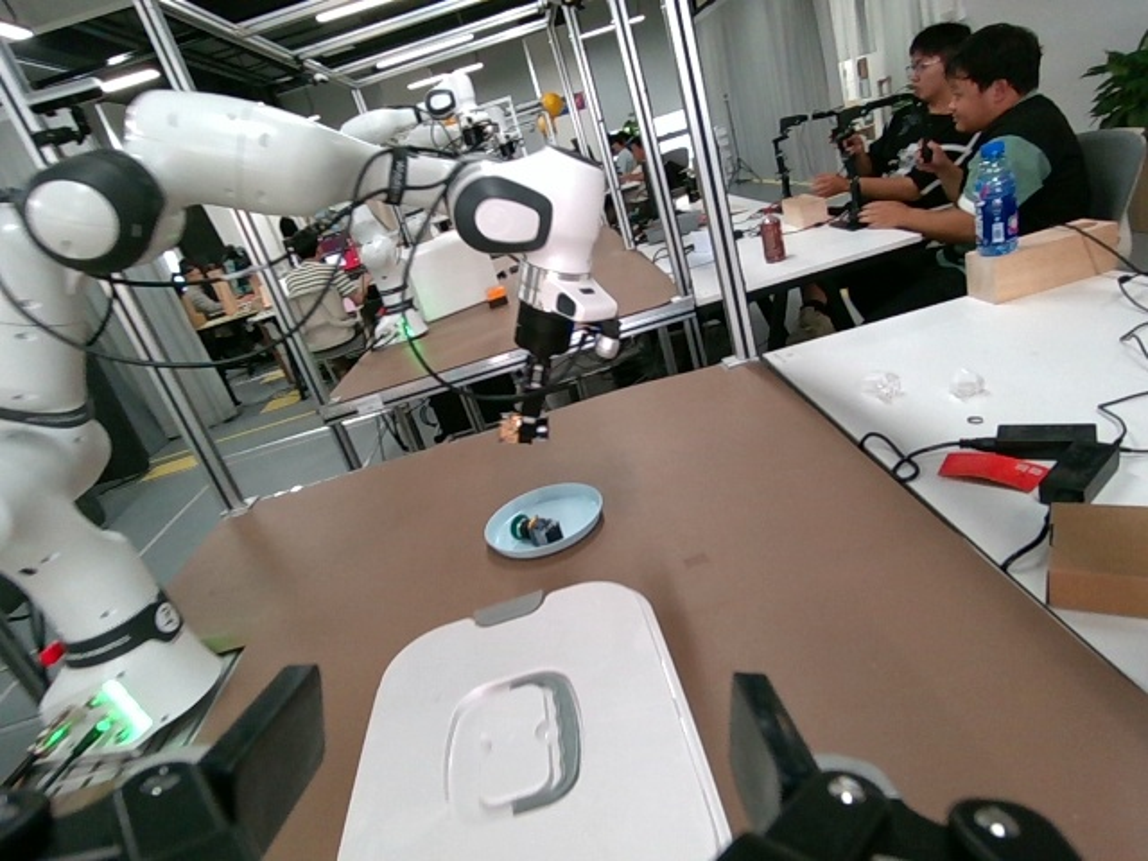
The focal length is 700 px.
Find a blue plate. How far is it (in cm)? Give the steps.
Position in the image: (567, 503)
Edge pixels: (486, 540), (602, 502)
Span in the image = √((602 - 486)² + (540 - 502)²) = 122 px
Actual span ≈ 18.5 cm
Depth = focal length × actual span / span in the image = 700 × 18.5 / 122 = 106.1 cm
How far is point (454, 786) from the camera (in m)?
0.456
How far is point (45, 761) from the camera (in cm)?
82.1
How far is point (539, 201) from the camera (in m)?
0.695
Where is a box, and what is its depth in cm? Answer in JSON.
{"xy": [1098, 564], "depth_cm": 63.5}
